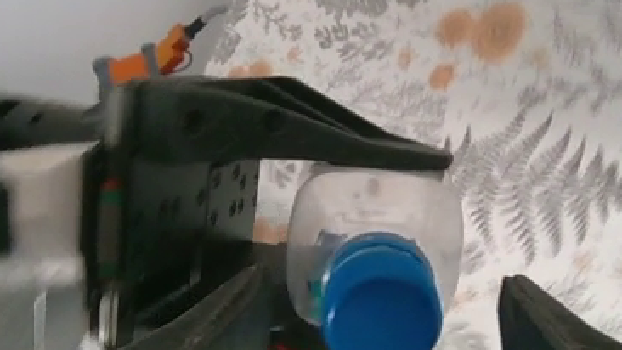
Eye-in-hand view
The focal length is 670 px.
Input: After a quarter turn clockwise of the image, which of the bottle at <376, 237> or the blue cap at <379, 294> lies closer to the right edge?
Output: The bottle.
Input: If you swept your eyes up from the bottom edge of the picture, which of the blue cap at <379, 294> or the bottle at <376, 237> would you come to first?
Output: The blue cap.
